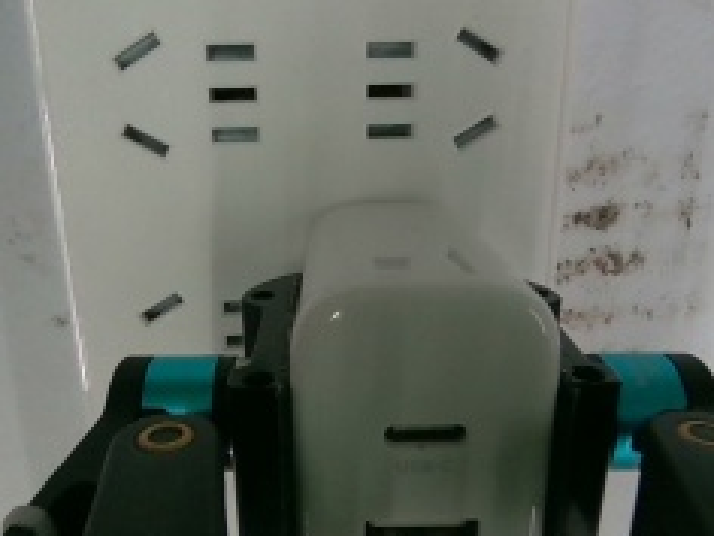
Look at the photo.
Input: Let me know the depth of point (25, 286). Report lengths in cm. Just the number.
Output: 13.6
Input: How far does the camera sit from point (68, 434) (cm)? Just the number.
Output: 14.6
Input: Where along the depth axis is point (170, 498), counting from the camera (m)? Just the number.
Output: 0.061
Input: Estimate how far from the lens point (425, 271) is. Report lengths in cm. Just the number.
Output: 7.3
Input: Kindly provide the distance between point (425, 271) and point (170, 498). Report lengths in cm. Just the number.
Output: 3.5
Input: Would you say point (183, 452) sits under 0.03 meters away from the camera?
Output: no
